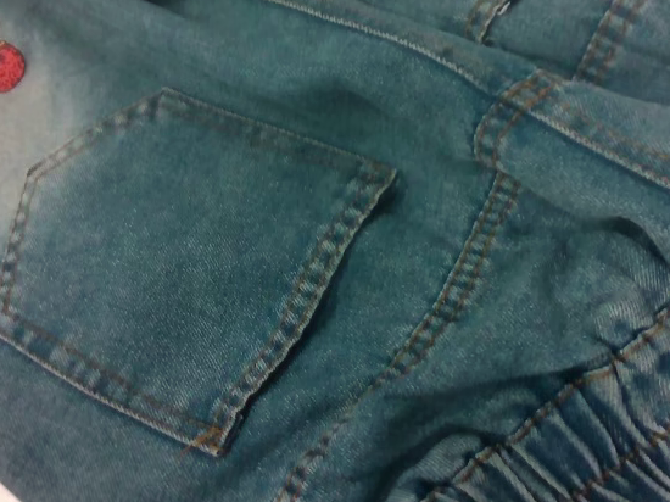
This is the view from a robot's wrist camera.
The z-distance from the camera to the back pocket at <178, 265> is 25.7 centimetres.
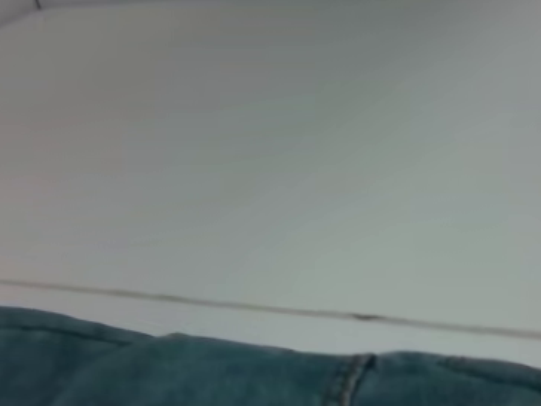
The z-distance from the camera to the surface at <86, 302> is 47.6 centimetres.
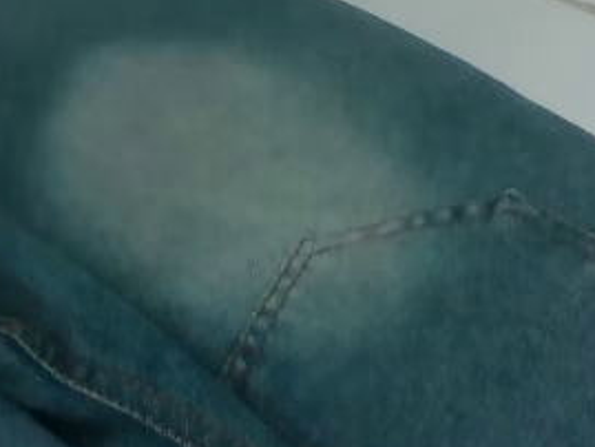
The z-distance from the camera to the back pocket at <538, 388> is 35.3 centimetres.
